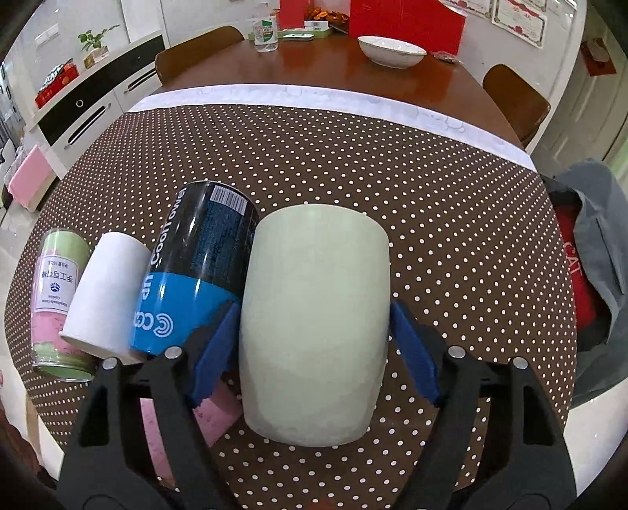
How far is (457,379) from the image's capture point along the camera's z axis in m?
0.057

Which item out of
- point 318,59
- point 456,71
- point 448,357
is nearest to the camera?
point 448,357

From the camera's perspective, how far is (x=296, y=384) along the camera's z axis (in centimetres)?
8.1

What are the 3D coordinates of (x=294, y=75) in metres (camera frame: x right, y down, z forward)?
(-0.041, -0.323, 0.386)

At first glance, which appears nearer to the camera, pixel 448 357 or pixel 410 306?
pixel 448 357

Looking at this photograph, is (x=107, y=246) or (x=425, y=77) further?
(x=425, y=77)

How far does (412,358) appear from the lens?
81mm

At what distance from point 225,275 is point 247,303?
0.064 feet

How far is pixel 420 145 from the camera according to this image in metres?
0.266

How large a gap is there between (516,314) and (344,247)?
0.629ft

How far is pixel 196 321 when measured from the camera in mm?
95

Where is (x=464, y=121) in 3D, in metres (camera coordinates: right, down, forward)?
(0.253, -0.209, 0.319)

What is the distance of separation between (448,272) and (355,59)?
54.8 cm

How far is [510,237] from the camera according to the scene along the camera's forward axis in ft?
0.645

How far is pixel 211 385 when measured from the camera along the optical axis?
0.069 meters

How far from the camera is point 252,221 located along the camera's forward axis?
0.139m

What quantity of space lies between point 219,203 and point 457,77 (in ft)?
2.385

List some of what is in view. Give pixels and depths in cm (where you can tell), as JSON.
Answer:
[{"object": "brown dotted tablecloth", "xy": [353, 157], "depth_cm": 24.8}, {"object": "white paper cup", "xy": [104, 290]}, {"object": "pale green cup", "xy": [314, 326], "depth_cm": 8.7}]
